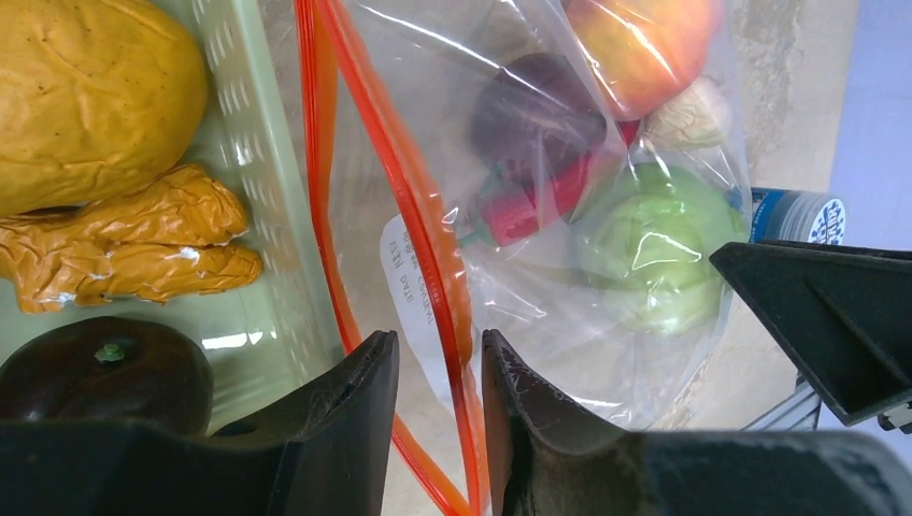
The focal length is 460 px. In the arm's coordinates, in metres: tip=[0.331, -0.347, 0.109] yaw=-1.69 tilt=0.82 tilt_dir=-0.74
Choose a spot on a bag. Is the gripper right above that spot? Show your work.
Bag: at (514, 226)
Spot straight below the gripper: (439, 337)
Error right in the image ≈ 0.087 m
Error up in the image ≈ 0.022 m
Image right, in the arm's axes = (cos(yaw), sin(yaw)) = (cos(-1.69), sin(-1.69)) = (-0.119, -0.993)
Image up, in the arm's axes = (-sin(yaw), cos(yaw)) = (0.993, -0.119)
Move = error right × image right + error up × image up = 0.087 × (-0.119, -0.993) + 0.022 × (0.993, -0.119) = (0.011, -0.089) m
Goal = tip + move = (0.331, -0.347) + (0.011, -0.089) = (0.342, -0.436) m
Length of the move = √(0.011² + (-0.089)²) = 0.090 m
Lined up (within 0.02 m)? 0.090 ≥ 0.02, so no
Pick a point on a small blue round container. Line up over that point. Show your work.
Small blue round container: at (799, 215)
Spot straight below the gripper: (439, 337)
Error right in the image ≈ 0.307 m
Error up in the image ≈ 0.021 m
Image right, in the arm's axes = (cos(yaw), sin(yaw)) = (cos(-1.69), sin(-1.69)) = (-0.119, -0.993)
Image up, in the arm's axes = (-sin(yaw), cos(yaw)) = (0.993, -0.119)
Move = error right × image right + error up × image up = 0.307 × (-0.119, -0.993) + 0.021 × (0.993, -0.119) = (-0.016, -0.307) m
Goal = tip + move = (0.331, -0.347) + (-0.016, -0.307) = (0.315, -0.654) m
Length of the move = √((-0.016)² + (-0.307)²) = 0.307 m
Lined up before moving (within 0.02 m)? 0.307 ≥ 0.02, so no
